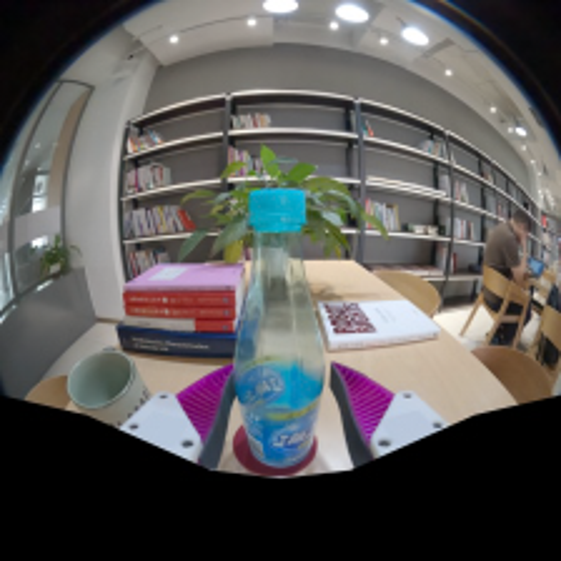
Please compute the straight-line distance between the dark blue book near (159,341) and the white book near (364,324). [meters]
0.370 m

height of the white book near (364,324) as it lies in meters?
0.021 m

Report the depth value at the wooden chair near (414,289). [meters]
0.772 m

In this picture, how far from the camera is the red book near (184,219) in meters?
1.739 m

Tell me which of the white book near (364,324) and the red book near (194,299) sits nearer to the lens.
the red book

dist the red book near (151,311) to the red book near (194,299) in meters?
0.084 m

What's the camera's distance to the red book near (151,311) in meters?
0.308 m

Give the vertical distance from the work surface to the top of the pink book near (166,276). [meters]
0.121 m

